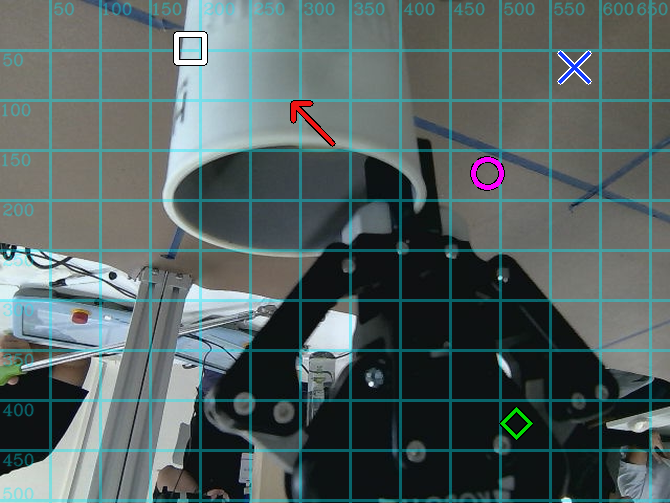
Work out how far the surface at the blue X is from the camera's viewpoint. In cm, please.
39.4
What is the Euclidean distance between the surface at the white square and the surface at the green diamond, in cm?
16.8
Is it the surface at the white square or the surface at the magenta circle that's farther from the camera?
surface at the magenta circle
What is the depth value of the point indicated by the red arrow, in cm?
14.8
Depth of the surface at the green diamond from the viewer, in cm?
15.0
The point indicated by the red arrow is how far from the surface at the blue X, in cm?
33.9
